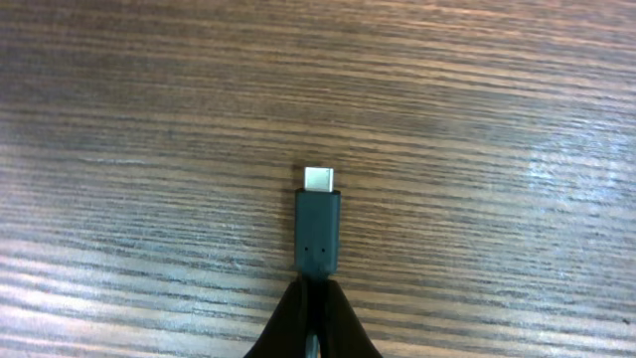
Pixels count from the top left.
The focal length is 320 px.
Give the depth of the spot at (399, 154) relative to the camera.
1) 0.021 metres 2) 0.044 metres 3) 0.090 metres
Answer: 3)
Give the depth of the charger at (318, 234) relative to the camera.
1) 0.051 metres 2) 0.030 metres 3) 0.088 metres
Answer: 3)
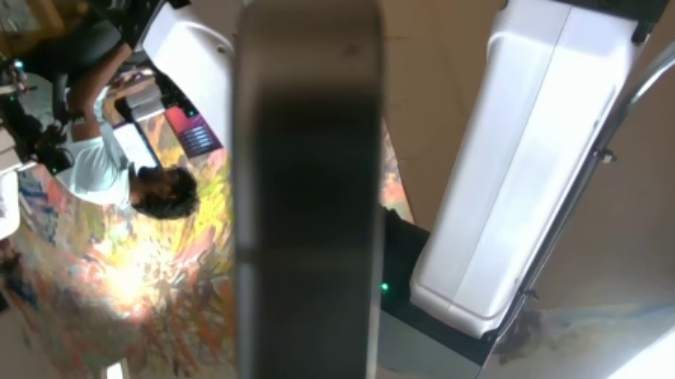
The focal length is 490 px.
Give the depth of the phone at (310, 219) relative to the camera.
1) 0.011 metres 2) 0.087 metres 3) 0.022 metres 4) 0.043 metres
Answer: 4)
Give the depth of the spot at (115, 307) relative to the camera.
1) 2.821 metres 2) 5.094 metres 3) 0.865 metres 4) 1.562 metres
Answer: 1)
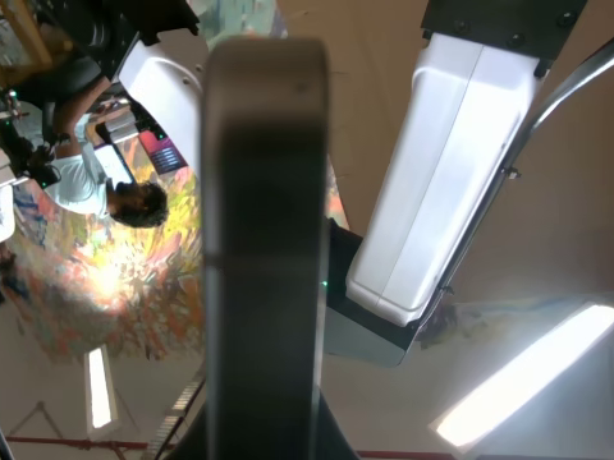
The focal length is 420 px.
Give the depth of the phone at (265, 230) relative to the camera.
1) 0.063 metres 2) 0.043 metres
Answer: 2)
Give the depth of the spot at (189, 366) relative to the camera.
1) 0.393 metres 2) 1.474 metres 3) 0.761 metres 4) 2.854 metres
Answer: 4)
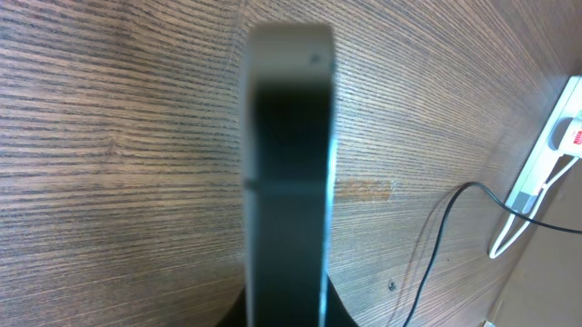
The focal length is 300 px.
Give the depth of the phone at (290, 182) relative to the camera.
1) 0.048 metres 2) 0.034 metres 3) 0.017 metres 4) 0.024 metres
Answer: 1)
Give the depth of the spot at (412, 181) relative to the camera.
1) 0.243 metres 2) 0.130 metres 3) 0.037 metres 4) 0.070 metres
Answer: 1)
